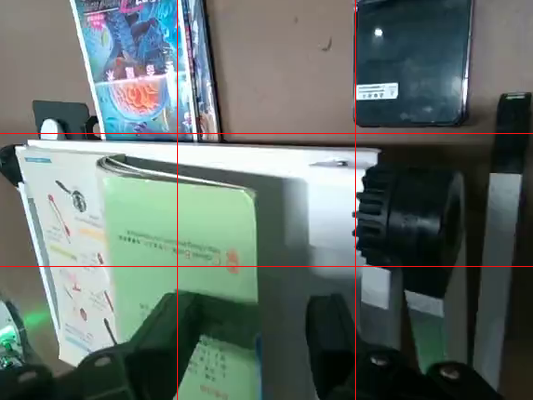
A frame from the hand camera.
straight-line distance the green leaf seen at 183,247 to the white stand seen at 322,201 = 6.4 cm.
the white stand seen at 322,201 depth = 15.4 cm.
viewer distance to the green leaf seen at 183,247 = 16.0 cm.
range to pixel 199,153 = 21.4 cm.
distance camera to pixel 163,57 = 37.1 cm.
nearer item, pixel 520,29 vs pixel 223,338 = Pixel 223,338.
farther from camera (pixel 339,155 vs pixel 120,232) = Pixel 120,232.
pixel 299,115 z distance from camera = 30.1 cm.
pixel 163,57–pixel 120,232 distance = 25.3 cm.
